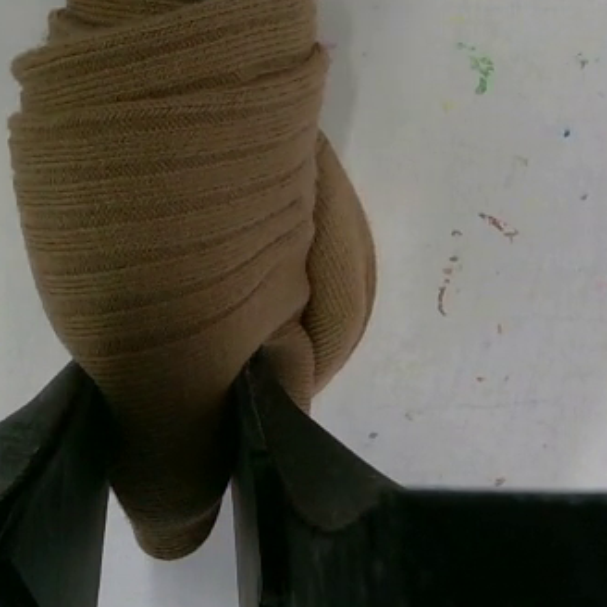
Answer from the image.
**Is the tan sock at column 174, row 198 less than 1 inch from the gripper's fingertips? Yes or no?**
no

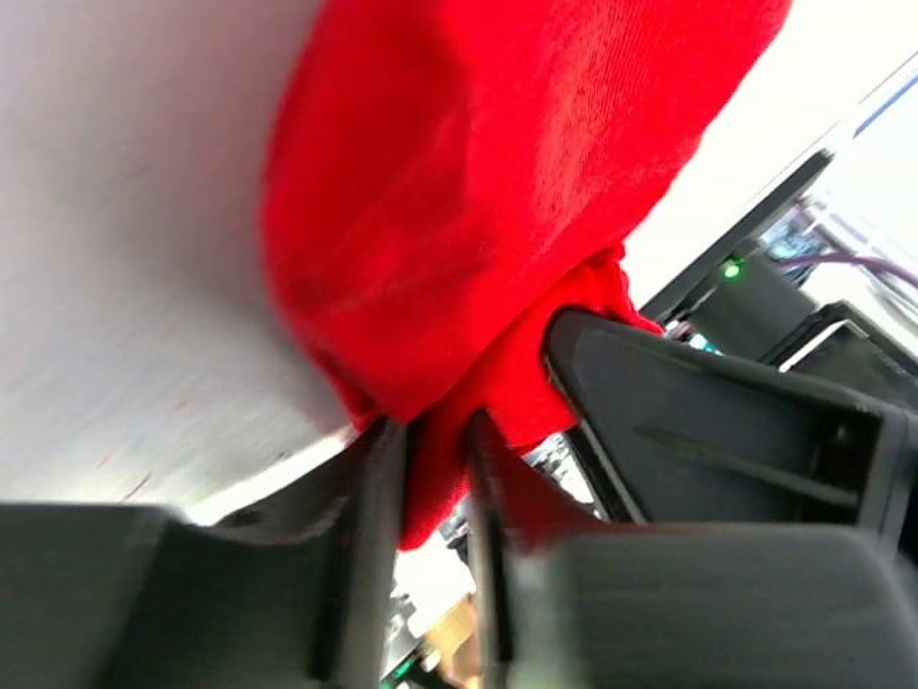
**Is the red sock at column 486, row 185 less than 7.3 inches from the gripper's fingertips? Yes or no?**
yes

